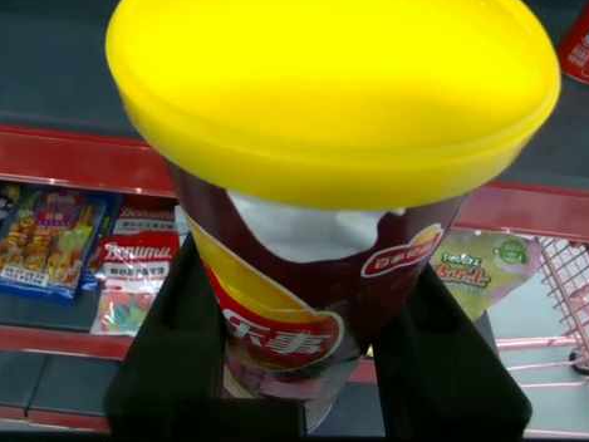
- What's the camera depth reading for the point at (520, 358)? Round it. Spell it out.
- Forty-nine inches.
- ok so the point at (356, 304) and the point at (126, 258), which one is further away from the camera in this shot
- The point at (126, 258).
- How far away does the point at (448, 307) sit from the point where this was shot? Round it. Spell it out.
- Four inches.
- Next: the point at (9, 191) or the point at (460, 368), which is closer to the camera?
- The point at (460, 368).
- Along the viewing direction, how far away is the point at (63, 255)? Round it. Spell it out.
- Twenty-five inches.
